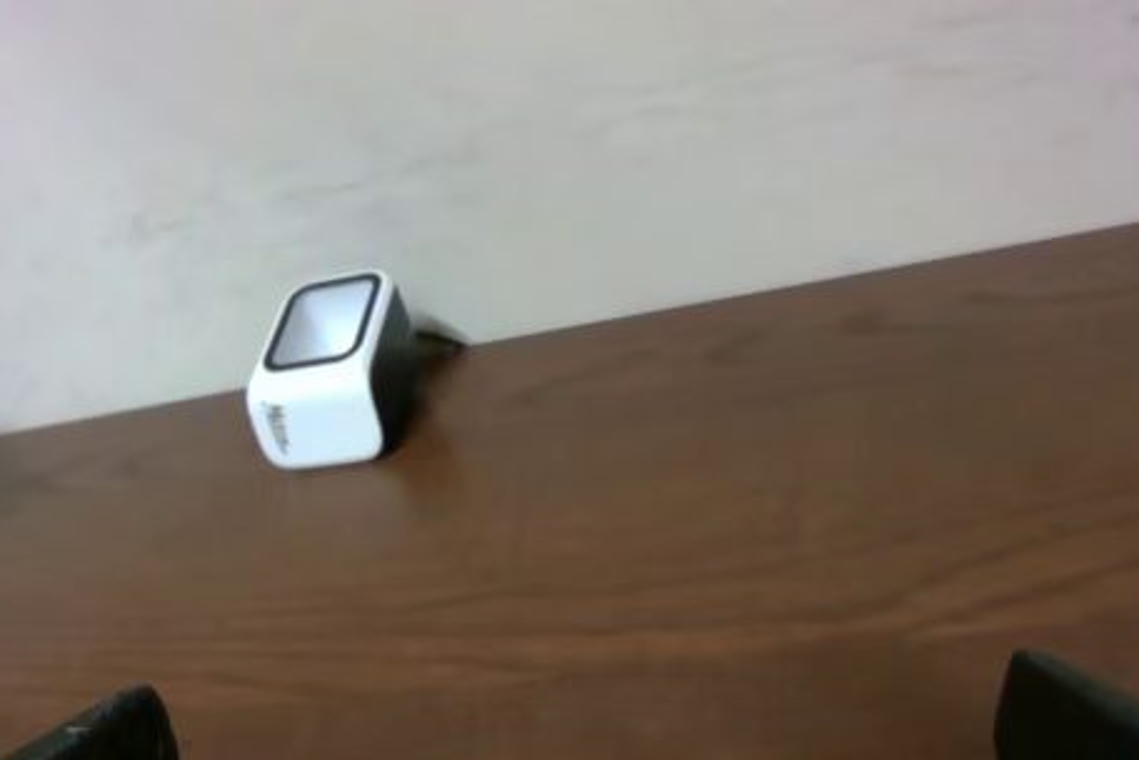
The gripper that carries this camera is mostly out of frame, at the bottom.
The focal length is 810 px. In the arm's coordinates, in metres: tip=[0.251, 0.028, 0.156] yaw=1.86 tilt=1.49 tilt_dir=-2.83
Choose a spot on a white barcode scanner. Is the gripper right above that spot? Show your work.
White barcode scanner: pixel (330, 398)
Spot straight below the gripper: below the image
Gap right in the image ≈ -0.175 m
Gap up in the image ≈ 0.379 m
Image right, in the arm's axes = (cos(yaw), sin(yaw)) = (cos(1.86), sin(1.86)) = (-0.285, 0.958)
Image up, in the arm's axes = (-sin(yaw), cos(yaw)) = (-0.958, -0.285)
Move = gap right * image right + gap up * image up = -0.175 * (-0.285, 0.958) + 0.379 * (-0.958, -0.285) = (-0.313, -0.276) m
Goal = tip + move = (0.251, 0.028) + (-0.313, -0.276) = (-0.062, -0.248) m
Length of the move = sqrt((-0.313)^2 + (-0.276)^2) = 0.417 m
Lined up (within 0.02 m)? 0.417 >= 0.02, so no
